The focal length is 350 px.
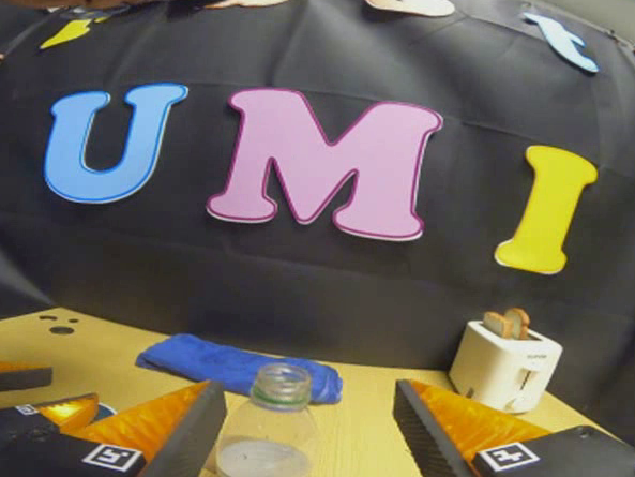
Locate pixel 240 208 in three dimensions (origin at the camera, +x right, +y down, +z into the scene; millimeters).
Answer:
(-149, -70, 679)

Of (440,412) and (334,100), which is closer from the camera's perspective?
(440,412)

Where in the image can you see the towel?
[233, 364]

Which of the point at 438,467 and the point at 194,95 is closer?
the point at 438,467

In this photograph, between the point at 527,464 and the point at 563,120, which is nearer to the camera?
the point at 527,464

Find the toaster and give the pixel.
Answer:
(503,363)

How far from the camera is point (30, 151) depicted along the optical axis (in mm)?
600

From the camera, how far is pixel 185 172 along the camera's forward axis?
67.9 centimetres

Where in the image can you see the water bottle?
[266,458]

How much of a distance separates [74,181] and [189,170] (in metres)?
0.283

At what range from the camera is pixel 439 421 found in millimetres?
100

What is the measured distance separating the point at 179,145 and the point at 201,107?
0.102 metres

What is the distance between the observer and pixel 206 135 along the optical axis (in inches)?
26.58

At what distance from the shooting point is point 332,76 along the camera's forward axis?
0.668 m

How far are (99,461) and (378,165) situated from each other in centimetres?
68.1

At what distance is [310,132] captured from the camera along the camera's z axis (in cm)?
66.9

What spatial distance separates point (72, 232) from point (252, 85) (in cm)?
53.8

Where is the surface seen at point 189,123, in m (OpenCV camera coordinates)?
(-0.261, -0.281, 0.672)

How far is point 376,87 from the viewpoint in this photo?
672mm

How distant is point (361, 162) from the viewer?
0.675 m
